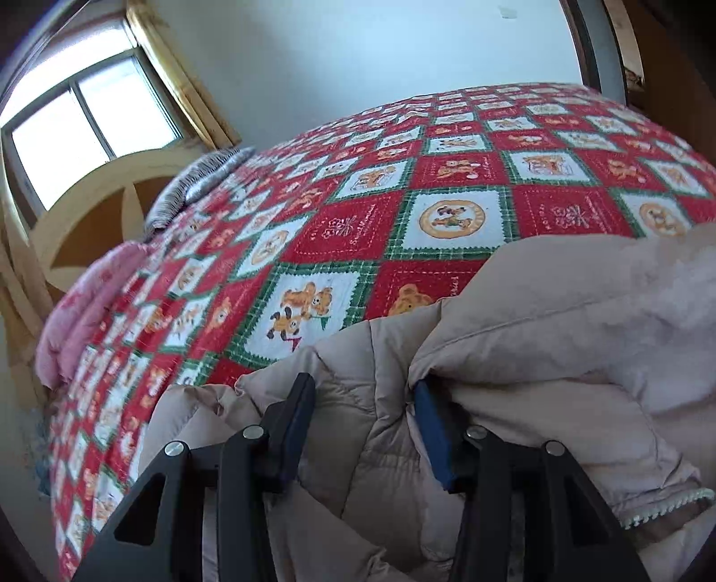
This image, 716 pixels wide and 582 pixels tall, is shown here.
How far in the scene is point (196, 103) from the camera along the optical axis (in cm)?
111.4

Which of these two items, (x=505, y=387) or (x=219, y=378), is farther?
(x=219, y=378)

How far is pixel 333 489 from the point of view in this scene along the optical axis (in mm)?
92

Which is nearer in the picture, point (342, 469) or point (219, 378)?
point (342, 469)

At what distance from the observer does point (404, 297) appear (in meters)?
0.158

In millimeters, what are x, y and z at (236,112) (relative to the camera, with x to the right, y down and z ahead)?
(-1009, -1554, 1608)

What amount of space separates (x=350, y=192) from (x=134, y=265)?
75.6cm

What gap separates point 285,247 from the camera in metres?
0.254

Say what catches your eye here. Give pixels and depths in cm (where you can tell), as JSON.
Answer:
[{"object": "window", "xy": [85, 117]}, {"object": "pink blanket", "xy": [85, 308]}, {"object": "striped pillow", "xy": [176, 192], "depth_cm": 92.1}, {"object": "cream headboard", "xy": [90, 197]}]

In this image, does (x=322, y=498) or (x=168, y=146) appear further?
(x=168, y=146)

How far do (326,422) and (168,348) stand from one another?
238 mm

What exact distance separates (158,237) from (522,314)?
3.599ft

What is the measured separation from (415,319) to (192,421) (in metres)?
0.105

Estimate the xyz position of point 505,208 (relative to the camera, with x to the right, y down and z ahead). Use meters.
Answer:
(0.109, -0.075, 0.180)

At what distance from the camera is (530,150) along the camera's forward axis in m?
0.232

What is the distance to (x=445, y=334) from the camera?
10.1 cm

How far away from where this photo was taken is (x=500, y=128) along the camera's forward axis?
307mm

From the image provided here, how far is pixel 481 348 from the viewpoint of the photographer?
9.1 cm
